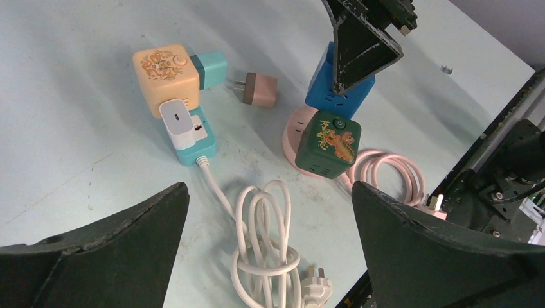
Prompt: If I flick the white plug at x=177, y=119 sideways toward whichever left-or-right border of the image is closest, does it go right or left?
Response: left

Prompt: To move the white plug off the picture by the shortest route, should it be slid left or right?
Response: left

